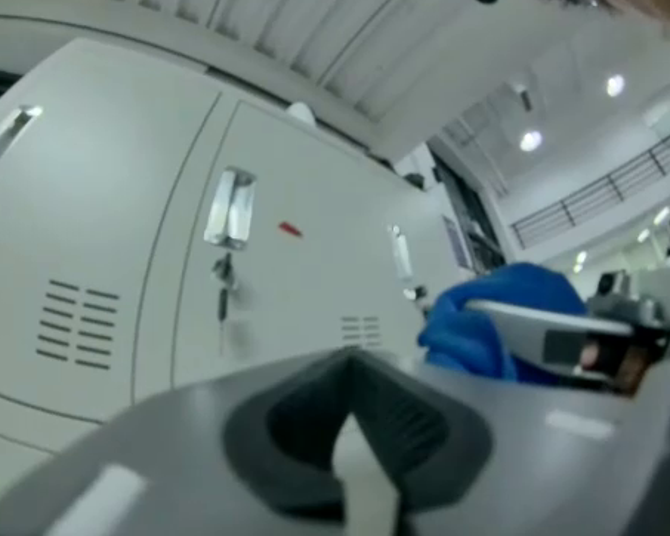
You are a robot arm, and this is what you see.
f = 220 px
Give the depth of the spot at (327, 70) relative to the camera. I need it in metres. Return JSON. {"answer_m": 1.040}
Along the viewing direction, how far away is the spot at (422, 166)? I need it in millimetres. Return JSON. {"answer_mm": 2030}
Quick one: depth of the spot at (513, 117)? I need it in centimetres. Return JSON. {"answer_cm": 321.0}
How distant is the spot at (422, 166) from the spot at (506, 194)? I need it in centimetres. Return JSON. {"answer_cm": 492.5}
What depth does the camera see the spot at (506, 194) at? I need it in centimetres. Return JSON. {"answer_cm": 496.7}
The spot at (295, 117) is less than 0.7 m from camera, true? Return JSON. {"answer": true}
